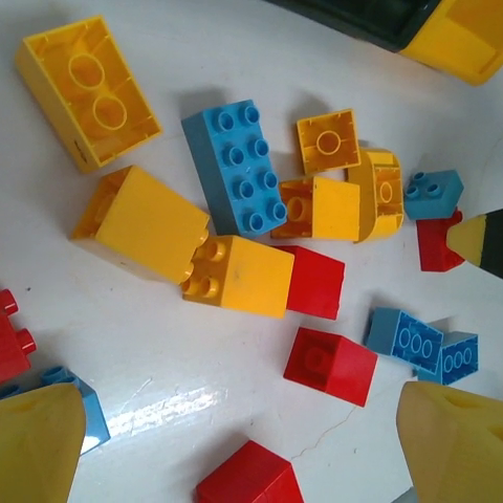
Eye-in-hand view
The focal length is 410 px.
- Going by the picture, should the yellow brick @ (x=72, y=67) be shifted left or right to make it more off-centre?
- Left.
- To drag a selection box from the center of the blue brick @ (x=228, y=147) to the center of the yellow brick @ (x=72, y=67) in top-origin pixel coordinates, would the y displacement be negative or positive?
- Negative.
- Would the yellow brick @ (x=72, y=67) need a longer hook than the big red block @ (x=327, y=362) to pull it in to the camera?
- No.
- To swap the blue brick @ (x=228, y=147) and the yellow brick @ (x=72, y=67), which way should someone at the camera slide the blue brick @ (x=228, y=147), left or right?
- Left.
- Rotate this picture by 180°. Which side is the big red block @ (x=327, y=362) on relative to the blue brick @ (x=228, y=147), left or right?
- Left.
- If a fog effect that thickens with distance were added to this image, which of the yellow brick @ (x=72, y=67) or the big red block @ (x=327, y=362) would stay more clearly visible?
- The yellow brick.
